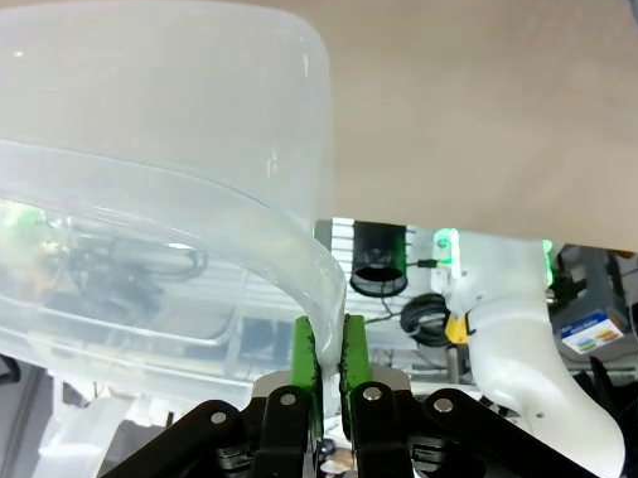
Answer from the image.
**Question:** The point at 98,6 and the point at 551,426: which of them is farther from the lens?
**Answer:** The point at 551,426

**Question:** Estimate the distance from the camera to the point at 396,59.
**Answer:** 12.1 inches

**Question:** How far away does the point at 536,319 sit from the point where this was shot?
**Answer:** 19.6 inches

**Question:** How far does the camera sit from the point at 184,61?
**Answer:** 11.3 inches

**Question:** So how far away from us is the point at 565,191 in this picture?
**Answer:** 15.2 inches

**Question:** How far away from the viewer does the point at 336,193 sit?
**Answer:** 16.6 inches

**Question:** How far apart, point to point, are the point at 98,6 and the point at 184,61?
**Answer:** 3.2 inches

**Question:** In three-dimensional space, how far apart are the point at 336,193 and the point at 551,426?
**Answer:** 13.3 inches

